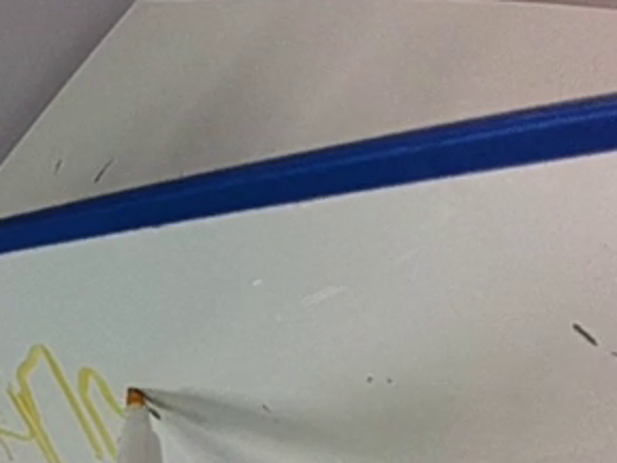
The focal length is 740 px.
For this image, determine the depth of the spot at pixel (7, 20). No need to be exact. 62 centimeters.
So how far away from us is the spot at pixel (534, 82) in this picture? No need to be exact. 38 centimeters.
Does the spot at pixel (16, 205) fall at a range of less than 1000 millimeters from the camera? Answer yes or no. Yes.
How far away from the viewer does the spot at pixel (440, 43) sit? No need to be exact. 44 centimeters.
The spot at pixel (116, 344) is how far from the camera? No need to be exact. 13 centimeters.
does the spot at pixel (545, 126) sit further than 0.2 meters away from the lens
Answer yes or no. No.
